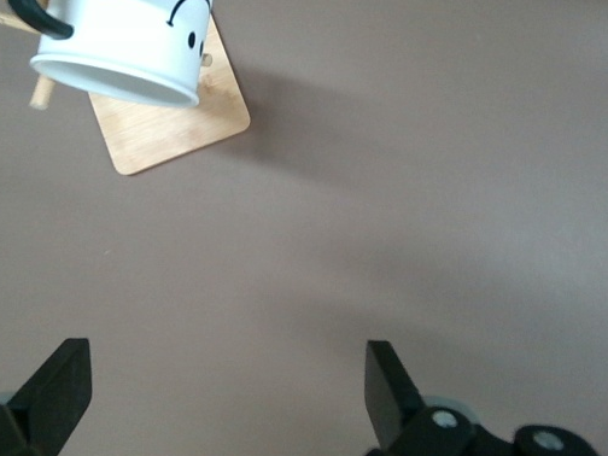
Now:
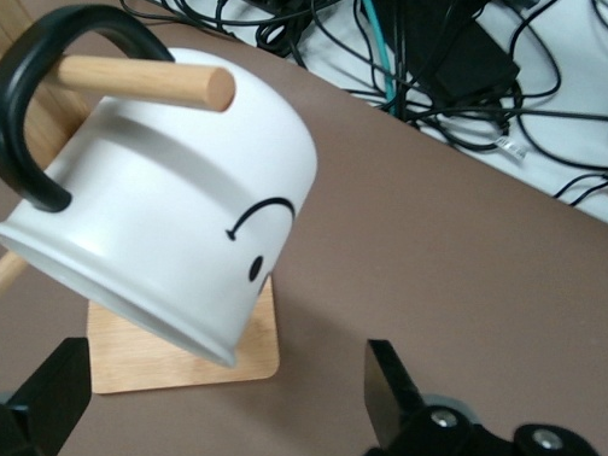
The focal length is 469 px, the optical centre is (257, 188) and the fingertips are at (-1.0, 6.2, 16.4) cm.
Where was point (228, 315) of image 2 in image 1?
[181, 69]
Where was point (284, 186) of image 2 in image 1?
out of view
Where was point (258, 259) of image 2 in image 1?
[192, 34]
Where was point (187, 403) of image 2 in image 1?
[193, 162]
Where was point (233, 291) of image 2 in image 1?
[181, 55]
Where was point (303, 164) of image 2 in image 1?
out of view
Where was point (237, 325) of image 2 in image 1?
[189, 76]
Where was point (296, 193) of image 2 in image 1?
out of view
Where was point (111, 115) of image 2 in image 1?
out of view
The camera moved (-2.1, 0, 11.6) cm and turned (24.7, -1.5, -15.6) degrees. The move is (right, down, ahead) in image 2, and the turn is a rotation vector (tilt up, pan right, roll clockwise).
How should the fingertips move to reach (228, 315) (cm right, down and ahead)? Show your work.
In image 1: (181, 69)
Lens distortion: small
With the camera's turn undone = (181, 69) rotated by (-24.7, 1.5, 15.6) degrees = (202, 258)
Disparity in y = 258 − 315 = -57 px
Pixels from centre = 258 − 188 = 70 px
Depth = (focal length × move down − pixels from centre × move ahead) ÷ disparity = (469 × 0 − 70 × 11.6) ÷ (-57) = (0 − 812) ÷ (-57) = -812 ÷ (-57) = 14.2 cm
Right of the camera = (x − centre x) × depth ÷ focal length = (228 − 257) × 14.2 ÷ 469 = -0.9 cm
Down from the camera = (y − centre y) × depth ÷ focal length = (315 − 188) × 14.2 ÷ 469 = 3.8 cm
Offset = (right, down, depth) − fingertips = (-0.9, 3.8, 14.2) − (-1.0, 6.2, 16.4) = (0.1, -2.4, -2.2) cm
Would closing now pinch that exact spot? no
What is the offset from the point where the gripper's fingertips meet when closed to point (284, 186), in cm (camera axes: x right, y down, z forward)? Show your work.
In image 1: out of view, so can't triangulate
Estimated depth ≈ 15.9 cm
Right of the camera = (x − centre x) × depth ÷ focal length = (284 − 257) × 15.9 ÷ 469 = 0.9 cm
Down from the camera = (y − centre y) × depth ÷ focal length = (186 − 188) × 15.9 ÷ 469 = -0.1 cm
Offset = (right, down, depth) − fingertips = (0.9, -0.1, 15.9) − (-1.0, 6.2, 16.4) = (1.9, -6.3, -0.5) cm
Would closing now pinch that exact spot? no
